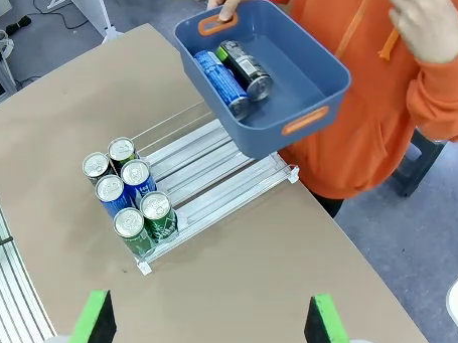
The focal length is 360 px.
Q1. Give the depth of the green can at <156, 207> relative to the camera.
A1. 23.5 in.

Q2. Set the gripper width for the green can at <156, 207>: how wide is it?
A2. 2.0 in.

